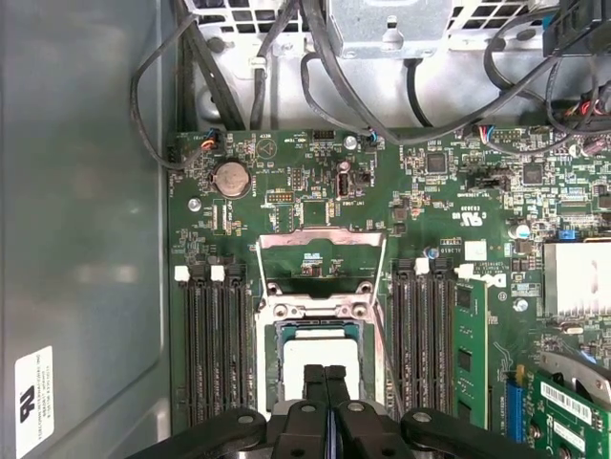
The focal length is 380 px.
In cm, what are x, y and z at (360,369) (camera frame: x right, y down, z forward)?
(3.3, 7.9, 22.1)

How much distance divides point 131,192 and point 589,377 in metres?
0.232

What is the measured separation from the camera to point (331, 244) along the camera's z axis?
0.227 m

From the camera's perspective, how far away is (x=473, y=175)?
0.228 metres

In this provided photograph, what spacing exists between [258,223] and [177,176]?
5.7 cm

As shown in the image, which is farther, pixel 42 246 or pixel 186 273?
pixel 186 273

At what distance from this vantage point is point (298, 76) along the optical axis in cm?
24.3

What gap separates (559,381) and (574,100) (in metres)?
0.173

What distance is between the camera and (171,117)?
235 mm

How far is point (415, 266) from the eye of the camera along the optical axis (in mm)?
211

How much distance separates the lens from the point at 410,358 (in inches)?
8.89

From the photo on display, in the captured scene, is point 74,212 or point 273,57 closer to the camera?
point 74,212

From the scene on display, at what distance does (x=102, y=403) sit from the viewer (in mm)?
158

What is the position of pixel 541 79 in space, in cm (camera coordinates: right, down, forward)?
(14.5, -9.4, 22.8)

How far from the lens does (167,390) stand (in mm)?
227

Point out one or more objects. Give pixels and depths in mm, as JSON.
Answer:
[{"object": "motherboard", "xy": [314, 182], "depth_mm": 228}]

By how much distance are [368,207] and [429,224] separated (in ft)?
0.125

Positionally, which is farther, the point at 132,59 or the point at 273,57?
the point at 273,57
